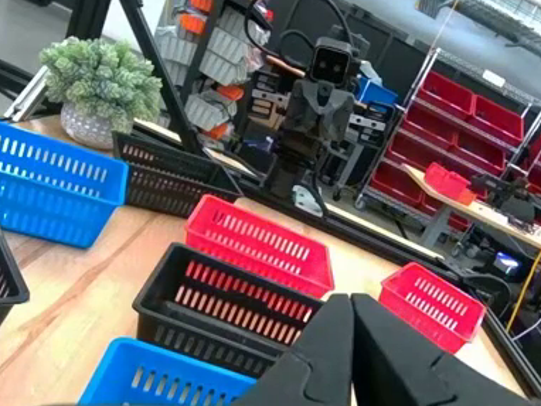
Input: how far and which way, in camera directions (left/right, up/down, forward/back), is the plant at 101,79 from the blue basket at 29,160? (in centimeters) A rough figure will do.
Output: right by 1 cm, up by 12 cm, forward by 13 cm
Input: is a 6 cm opening between the fingers too small for the plant? Write 1 for yes and 0 for no.
Output: 1
